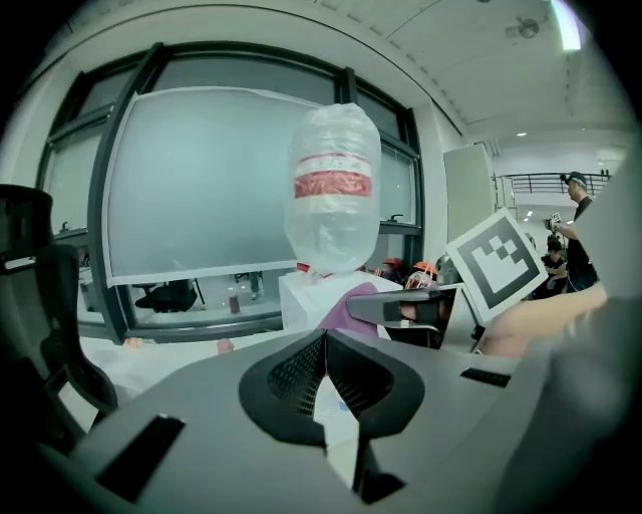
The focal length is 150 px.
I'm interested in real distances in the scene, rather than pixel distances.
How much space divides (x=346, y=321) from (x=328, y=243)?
0.607 feet

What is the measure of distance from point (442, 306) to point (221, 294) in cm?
137.5

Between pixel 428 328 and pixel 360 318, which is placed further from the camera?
pixel 360 318

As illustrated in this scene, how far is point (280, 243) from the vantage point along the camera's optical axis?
90.3 cm

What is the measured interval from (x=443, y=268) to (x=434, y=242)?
1.544m

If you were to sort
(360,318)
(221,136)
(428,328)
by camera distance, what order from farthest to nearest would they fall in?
1. (221,136)
2. (360,318)
3. (428,328)

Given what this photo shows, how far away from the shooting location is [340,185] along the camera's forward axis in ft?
1.027

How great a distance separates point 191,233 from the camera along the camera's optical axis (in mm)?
670

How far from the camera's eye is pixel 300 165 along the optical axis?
326 mm

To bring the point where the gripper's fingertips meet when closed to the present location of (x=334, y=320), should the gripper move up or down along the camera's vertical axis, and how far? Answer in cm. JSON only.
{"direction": "down", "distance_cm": 3.0}

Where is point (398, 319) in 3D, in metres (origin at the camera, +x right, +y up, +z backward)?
(0.069, -0.057, -0.123)

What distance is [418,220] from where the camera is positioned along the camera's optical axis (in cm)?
139.1

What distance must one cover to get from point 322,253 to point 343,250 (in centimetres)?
4.8

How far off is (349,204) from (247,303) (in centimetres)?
116.1

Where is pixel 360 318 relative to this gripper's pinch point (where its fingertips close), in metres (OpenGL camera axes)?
(0.035, -0.016, -0.050)

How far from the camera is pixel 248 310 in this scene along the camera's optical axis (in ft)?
3.457

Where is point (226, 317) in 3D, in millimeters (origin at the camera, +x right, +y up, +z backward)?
(-671, -428, -919)

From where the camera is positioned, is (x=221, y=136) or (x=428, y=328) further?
(x=221, y=136)

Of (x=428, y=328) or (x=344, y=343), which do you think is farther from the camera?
(x=428, y=328)

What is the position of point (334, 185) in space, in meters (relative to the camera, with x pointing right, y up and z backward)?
(0.027, 0.157, -0.312)

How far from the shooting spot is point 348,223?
327mm

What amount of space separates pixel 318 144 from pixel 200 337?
3.520ft

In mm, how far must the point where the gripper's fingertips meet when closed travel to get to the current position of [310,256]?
235

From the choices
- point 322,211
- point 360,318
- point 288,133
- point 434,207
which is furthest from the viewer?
point 434,207

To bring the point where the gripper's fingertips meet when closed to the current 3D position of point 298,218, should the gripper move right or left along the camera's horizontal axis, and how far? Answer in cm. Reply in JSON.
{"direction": "left", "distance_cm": 6.3}

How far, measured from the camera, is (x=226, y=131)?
0.649 m

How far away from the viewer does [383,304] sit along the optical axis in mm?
136
